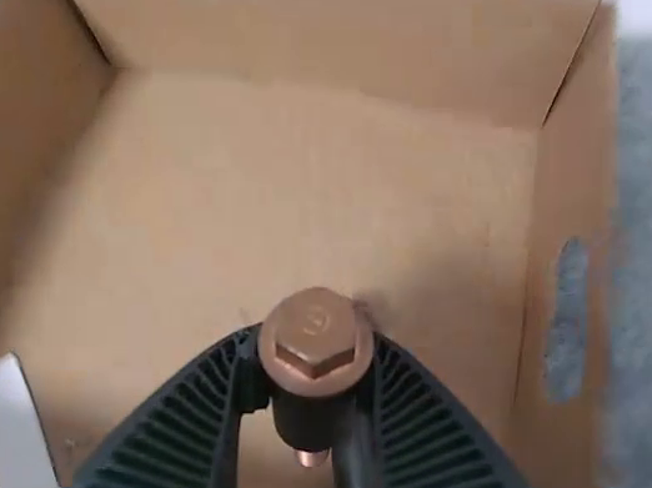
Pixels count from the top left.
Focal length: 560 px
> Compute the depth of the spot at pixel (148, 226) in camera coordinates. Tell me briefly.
Depth: 8.7 inches.
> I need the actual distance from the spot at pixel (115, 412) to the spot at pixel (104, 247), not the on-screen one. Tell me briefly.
Best guess: 2.5 inches.
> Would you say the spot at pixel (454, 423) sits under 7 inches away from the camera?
yes
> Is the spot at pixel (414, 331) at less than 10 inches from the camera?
yes
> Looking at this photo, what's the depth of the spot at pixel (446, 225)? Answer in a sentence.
It's 8.4 inches away.
